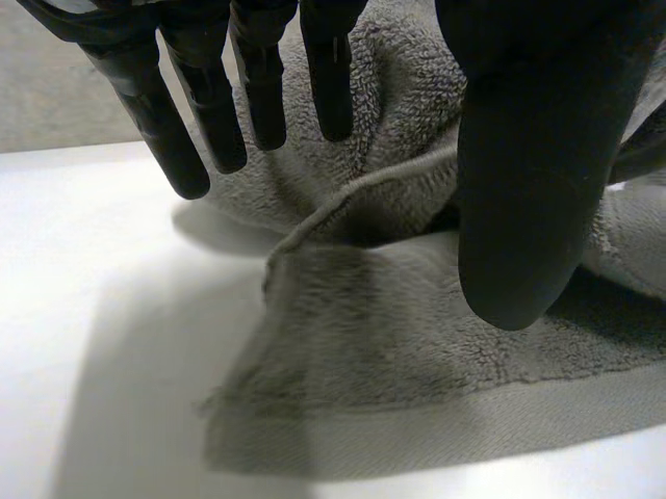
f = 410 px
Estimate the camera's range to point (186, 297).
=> Approximately 0.364 meters.
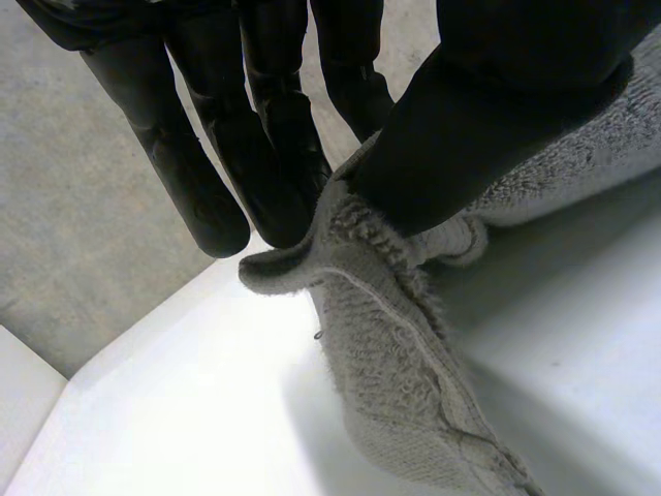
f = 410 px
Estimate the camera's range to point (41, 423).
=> Approximately 0.504 meters.
